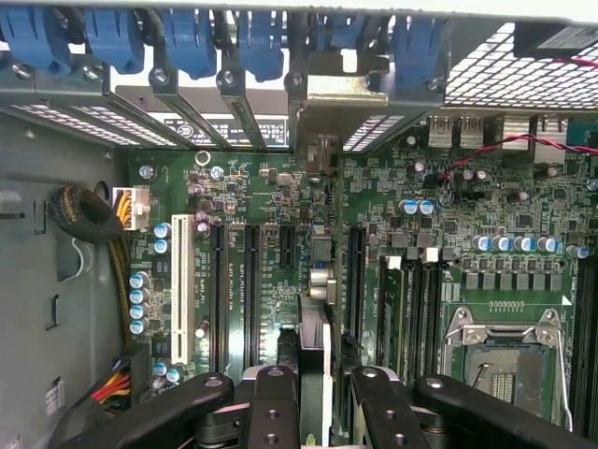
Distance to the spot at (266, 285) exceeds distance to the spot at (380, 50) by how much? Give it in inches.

Depth difference is 4.6 inches.

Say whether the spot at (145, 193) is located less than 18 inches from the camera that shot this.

yes

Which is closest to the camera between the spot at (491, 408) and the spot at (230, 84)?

The spot at (491, 408) is in front.

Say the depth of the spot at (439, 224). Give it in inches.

About 8.7 inches.

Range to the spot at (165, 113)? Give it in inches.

Its depth is about 5.5 inches.

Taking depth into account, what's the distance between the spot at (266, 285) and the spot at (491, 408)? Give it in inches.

About 5.8 inches apart.

